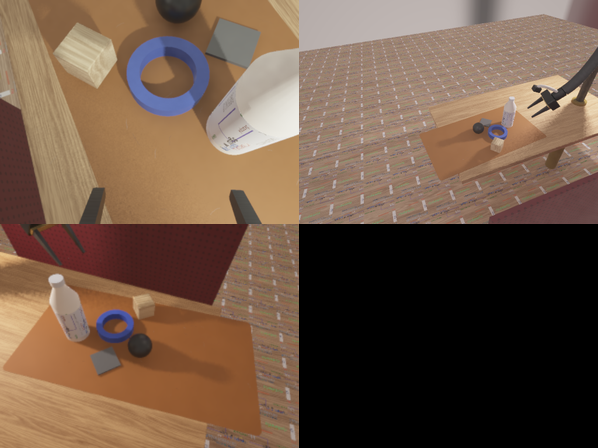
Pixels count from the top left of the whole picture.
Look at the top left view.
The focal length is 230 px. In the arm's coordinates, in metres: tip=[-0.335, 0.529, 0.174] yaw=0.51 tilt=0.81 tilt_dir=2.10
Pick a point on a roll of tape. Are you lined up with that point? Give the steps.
Roll of tape: pixel (174, 51)
Going straight down, the gripper lands at: (160, 187)
Offset right in the picture ≈ 0.019 m
Offset up in the picture ≈ 0.184 m
Picture right, in the arm's axes = (cos(yaw), sin(yaw)) = (cos(0.51), sin(0.51)) = (0.873, 0.488)
Picture up, in the arm's axes = (-sin(yaw), cos(yaw)) = (-0.488, 0.873)
Move = offset right * picture right + offset up * picture up = 0.019 * (0.873, 0.488) + 0.184 * (-0.488, 0.873) = (-0.073, 0.170) m
New position = tip + move = (-0.335, 0.529) + (-0.073, 0.170) = (-0.408, 0.699) m
Distance to move = sqrt((-0.073)^2 + 0.170^2) = 0.185 m
Lined up (within 0.02 m)? 0.185 >= 0.02, so no
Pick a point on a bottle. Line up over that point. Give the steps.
Bottle: pixel (258, 105)
Going straight down, the gripper lands at: (160, 187)
Offset right in the picture ≈ 0.068 m
Offset up in the picture ≈ 0.060 m
Picture right, in the arm's axes = (cos(yaw), sin(yaw)) = (cos(0.51), sin(0.51)) = (0.873, 0.488)
Picture up, in the arm's axes = (-sin(yaw), cos(yaw)) = (-0.488, 0.873)
Move = offset right * picture right + offset up * picture up = 0.068 * (0.873, 0.488) + 0.060 * (-0.488, 0.873) = (0.030, 0.086) m
New position = tip + move = (-0.335, 0.529) + (0.030, 0.086) = (-0.305, 0.615) m
Distance to move = sqrt(0.030^2 + 0.086^2) = 0.091 m
Lined up before the move (within 0.02 m)? 0.091 >= 0.02, so no
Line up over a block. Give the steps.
Block: pixel (86, 55)
Going straight down, the gripper lands at: (160, 187)
Offset right in the picture ≈ -0.092 m
Offset up in the picture ≈ 0.155 m
Picture right, in the arm's axes = (cos(yaw), sin(yaw)) = (cos(0.51), sin(0.51)) = (0.873, 0.488)
Picture up, in the arm's axes = (-sin(yaw), cos(yaw)) = (-0.488, 0.873)
Move = offset right * picture right + offset up * picture up = -0.092 * (0.873, 0.488) + 0.155 * (-0.488, 0.873) = (-0.156, 0.090) m
New position = tip + move = (-0.335, 0.529) + (-0.156, 0.090) = (-0.491, 0.619) m
Distance to move = sqrt((-0.156)^2 + 0.090^2) = 0.180 m
Lined up before the move (within 0.02 m)? 0.180 >= 0.02, so no
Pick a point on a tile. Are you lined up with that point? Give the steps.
Tile: pixel (233, 43)
Going straight down, the gripper lands at: (160, 187)
Offset right in the picture ≈ 0.106 m
Offset up in the picture ≈ 0.204 m
Picture right, in the arm's axes = (cos(yaw), sin(yaw)) = (cos(0.51), sin(0.51)) = (0.873, 0.488)
Picture up, in the arm's axes = (-sin(yaw), cos(yaw)) = (-0.488, 0.873)
Move = offset right * picture right + offset up * picture up = 0.106 * (0.873, 0.488) + 0.204 * (-0.488, 0.873) = (-0.007, 0.230) m
New position = tip + move = (-0.335, 0.529) + (-0.007, 0.230) = (-0.342, 0.759) m
Distance to move = sqrt((-0.007)^2 + 0.230^2) = 0.230 m
Lined up (within 0.02 m)? 0.230 >= 0.02, so no
